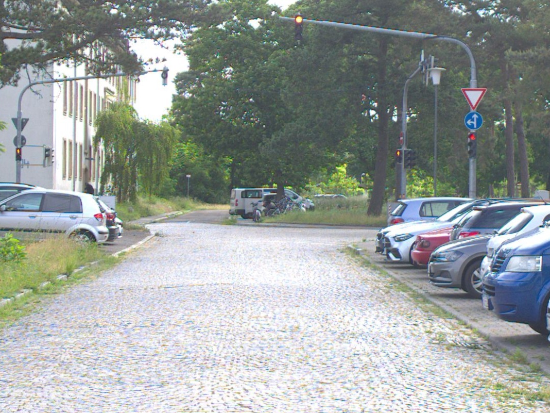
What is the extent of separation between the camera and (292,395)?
1380 centimetres

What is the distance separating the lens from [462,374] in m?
16.4

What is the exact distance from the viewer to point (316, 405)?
13196 mm

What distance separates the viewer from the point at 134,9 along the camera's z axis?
62.7m

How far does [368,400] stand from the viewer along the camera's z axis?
1364 centimetres

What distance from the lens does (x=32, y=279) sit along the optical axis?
2694cm

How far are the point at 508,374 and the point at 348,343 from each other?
282 cm

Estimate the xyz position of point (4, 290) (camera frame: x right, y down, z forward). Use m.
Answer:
(-3.69, 1.13, 24.00)

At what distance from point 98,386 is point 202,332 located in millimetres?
5350

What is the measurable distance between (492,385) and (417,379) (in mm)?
654

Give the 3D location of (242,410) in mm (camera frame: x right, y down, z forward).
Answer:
(-229, 1449, 12590)

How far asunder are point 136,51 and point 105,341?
154ft

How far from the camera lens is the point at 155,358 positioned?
1668cm

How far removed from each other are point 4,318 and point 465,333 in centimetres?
581

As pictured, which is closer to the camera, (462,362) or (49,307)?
(462,362)

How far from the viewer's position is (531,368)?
1750 cm

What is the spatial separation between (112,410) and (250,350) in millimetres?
5148

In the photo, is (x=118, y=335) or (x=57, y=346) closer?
(x=57, y=346)

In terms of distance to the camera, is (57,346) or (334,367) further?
(57,346)

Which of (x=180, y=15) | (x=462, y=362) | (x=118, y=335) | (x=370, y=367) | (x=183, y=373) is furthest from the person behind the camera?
(x=180, y=15)

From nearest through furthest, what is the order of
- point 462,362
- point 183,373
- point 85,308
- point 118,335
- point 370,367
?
point 183,373
point 370,367
point 462,362
point 118,335
point 85,308

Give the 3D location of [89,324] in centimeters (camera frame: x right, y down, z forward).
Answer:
(-222, 140, 2105)

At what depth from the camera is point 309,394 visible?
13979 mm
